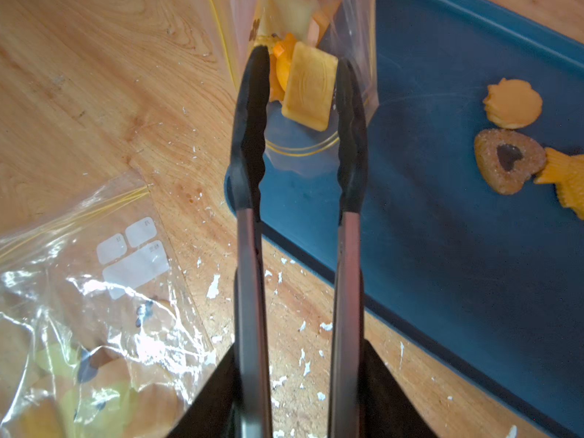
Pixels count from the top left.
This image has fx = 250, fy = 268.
Relative to the camera, the spot at pixel x=135, y=362 sits at a depth of 21.8 cm.
The segment joining the spot at pixel x=490, y=44 and the spot at pixel x=166, y=31 has a length of 31.4 cm.
As for the spot at pixel x=490, y=44 and the spot at pixel x=166, y=31, the farther away is the spot at pixel x=166, y=31.
From the look of it, the spot at pixel x=41, y=361 is 22.7 cm from the camera.
